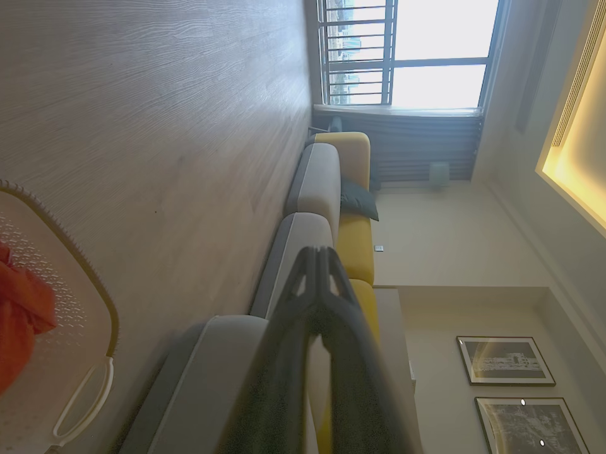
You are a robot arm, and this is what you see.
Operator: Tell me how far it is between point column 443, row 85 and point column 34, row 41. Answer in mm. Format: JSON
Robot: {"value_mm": 4387}
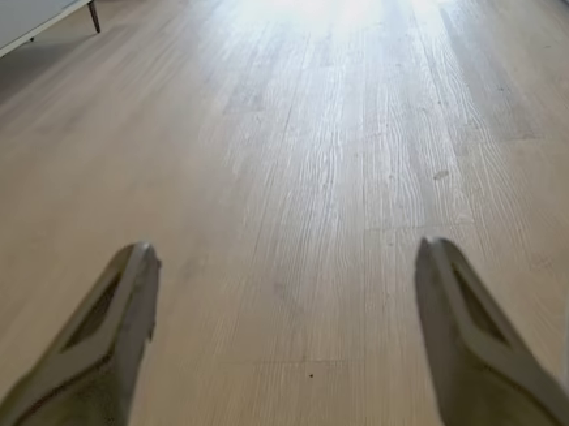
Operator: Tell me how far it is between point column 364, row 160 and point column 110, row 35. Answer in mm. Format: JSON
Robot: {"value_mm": 1632}
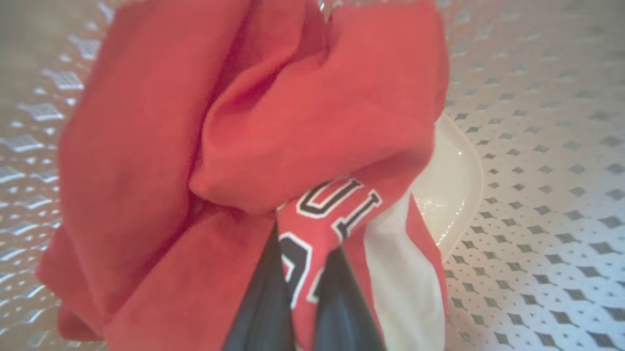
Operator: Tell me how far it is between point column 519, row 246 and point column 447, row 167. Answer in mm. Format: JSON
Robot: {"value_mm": 60}
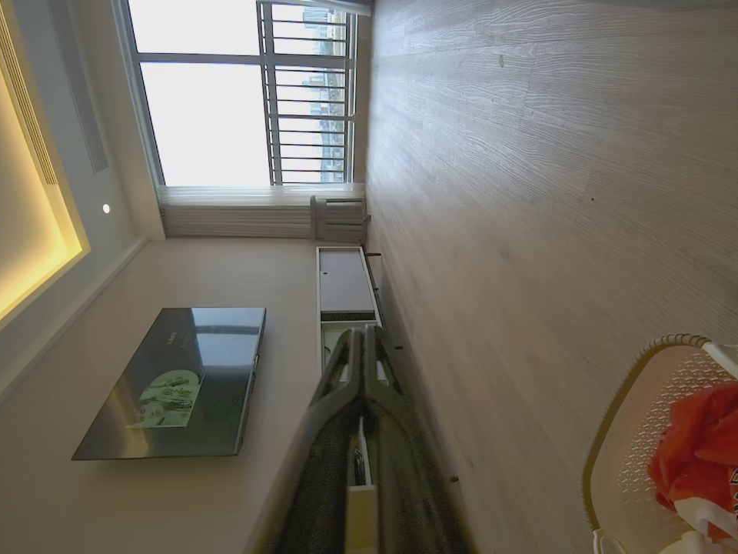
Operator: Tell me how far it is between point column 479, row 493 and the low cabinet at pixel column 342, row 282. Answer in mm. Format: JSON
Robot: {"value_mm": 1438}
